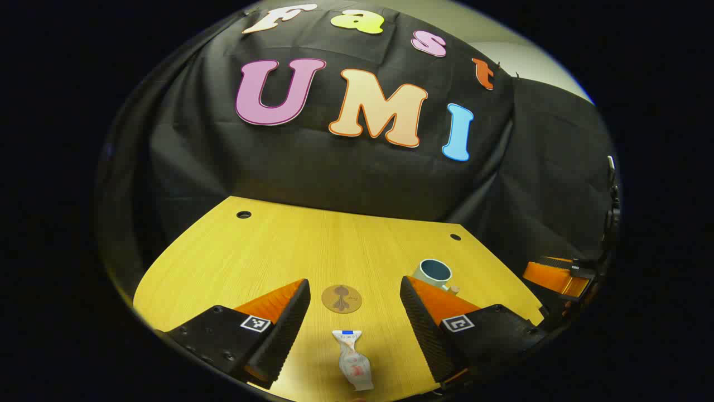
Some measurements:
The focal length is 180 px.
Question: Which is nearest the camera out of the yellow desktop at (279, 251) and pixel (324, 221)?
Answer: Looking at the yellow desktop at (279, 251) and pixel (324, 221), the camera sits closer to the yellow desktop at (279, 251).

Question: What's the distance to pixel (478, 133) from the camera position? A rough figure will do.
Answer: The image puts pixel (478, 133) at a depth of 59 cm.

Question: what depth is the round brown coaster at (342, 298) at
A rough figure will do.
Answer: The depth of the round brown coaster at (342, 298) is 31 cm.

Question: What's the camera depth reading for pixel (459, 176)? A rough figure will do.
Answer: The camera sees pixel (459, 176) at a depth of 68 cm.

Question: What's the camera depth reading for pixel (445, 113)? A rough figure will do.
Answer: Pixel (445, 113) has a depth from the camera of 55 cm.

Question: Pixel (266, 176) vs pixel (358, 213): is the first one nearer the camera?
Answer: Yes

Question: depth from camera for pixel (328, 190)
A rough figure will do.
Answer: The distance from the camera to pixel (328, 190) is 66 cm.

Question: Taking depth into account, what's the distance between the yellow desktop at (279, 251) and the round brown coaster at (342, 298)? A rough figure will do.
Answer: The yellow desktop at (279, 251) and the round brown coaster at (342, 298) are 20 cm apart.

